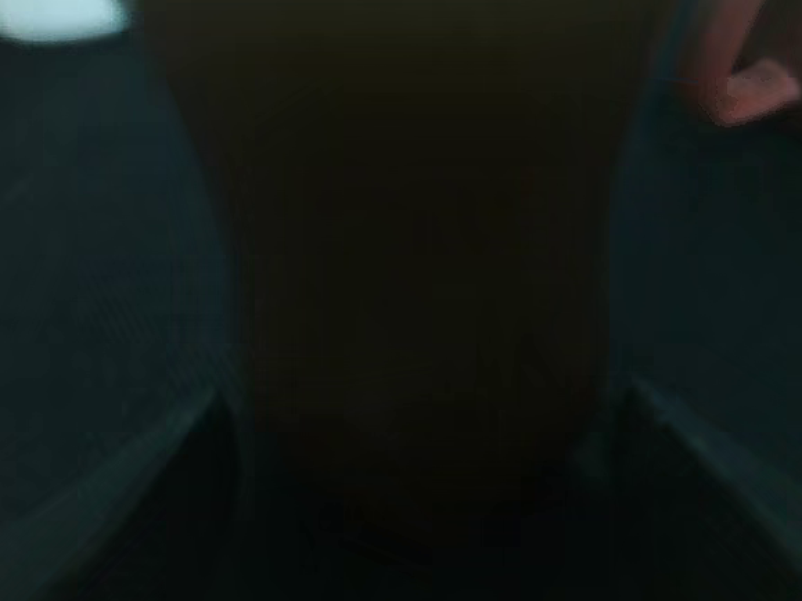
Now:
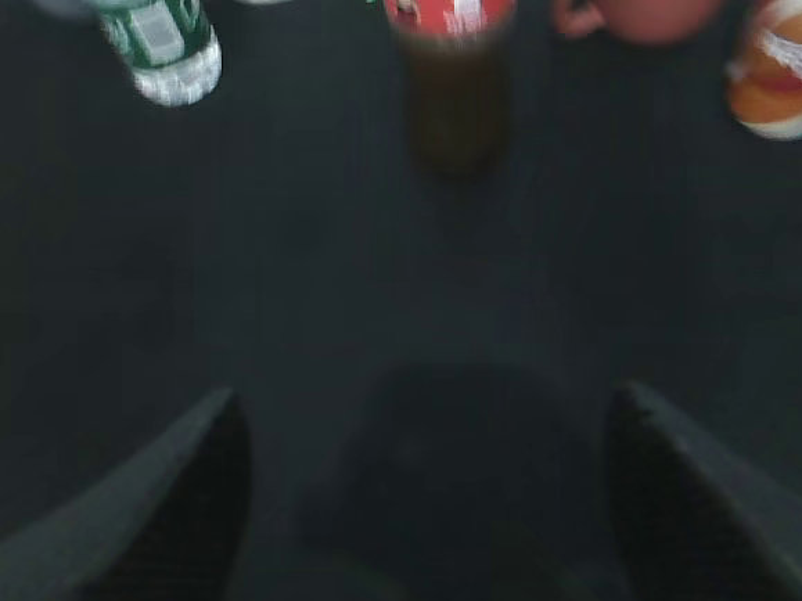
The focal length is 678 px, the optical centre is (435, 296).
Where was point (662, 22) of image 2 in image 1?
out of view
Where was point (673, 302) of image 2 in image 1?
out of view
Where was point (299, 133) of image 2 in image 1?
out of view
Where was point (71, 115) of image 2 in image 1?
out of view
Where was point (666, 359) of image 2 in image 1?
out of view
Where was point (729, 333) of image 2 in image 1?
out of view
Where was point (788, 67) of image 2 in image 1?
out of view
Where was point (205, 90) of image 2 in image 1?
out of view
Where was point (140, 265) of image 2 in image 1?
out of view
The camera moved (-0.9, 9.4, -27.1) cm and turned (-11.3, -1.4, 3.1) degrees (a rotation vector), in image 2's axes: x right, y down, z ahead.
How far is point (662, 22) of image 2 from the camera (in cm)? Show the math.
In image 1: out of view, so can't triangulate
Depth ≈ 39.4 cm
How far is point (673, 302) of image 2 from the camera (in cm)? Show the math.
In image 1: out of view, so can't triangulate
Depth ≈ 33.9 cm
